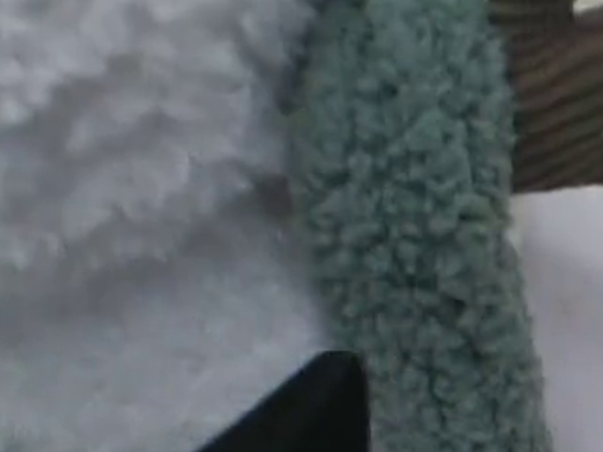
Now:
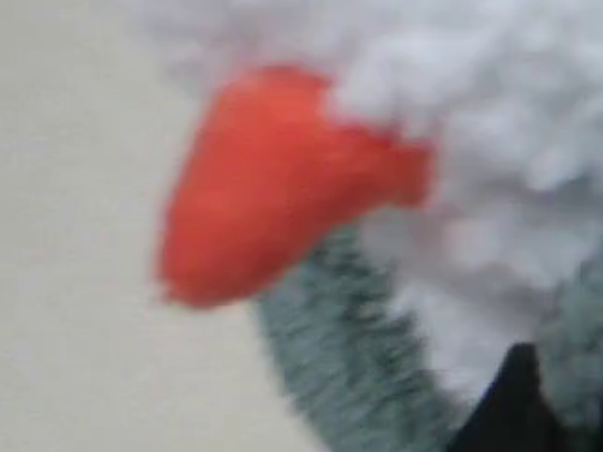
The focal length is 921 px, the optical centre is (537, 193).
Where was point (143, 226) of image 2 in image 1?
out of view
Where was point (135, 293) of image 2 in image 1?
out of view
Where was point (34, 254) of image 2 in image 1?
out of view
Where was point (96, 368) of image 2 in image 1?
out of view
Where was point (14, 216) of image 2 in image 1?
out of view
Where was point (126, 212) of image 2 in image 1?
out of view
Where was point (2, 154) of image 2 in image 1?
out of view
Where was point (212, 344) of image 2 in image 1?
out of view
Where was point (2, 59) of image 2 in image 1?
out of view
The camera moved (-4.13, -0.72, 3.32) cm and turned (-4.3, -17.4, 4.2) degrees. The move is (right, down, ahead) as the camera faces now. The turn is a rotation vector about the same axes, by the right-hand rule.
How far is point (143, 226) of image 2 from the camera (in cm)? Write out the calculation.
Same point in image 1: out of view, so can't triangulate
Estimated depth: about 33.5 cm
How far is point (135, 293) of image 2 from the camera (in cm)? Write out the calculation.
Same point in image 1: out of view, so can't triangulate
Estimated depth: about 32.3 cm
